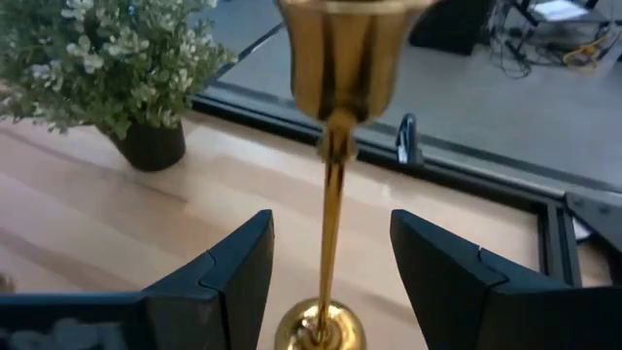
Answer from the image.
Figure out the distance from the fingertips to the candlestick at (333, 210). Give it in mm.
Answer:
7
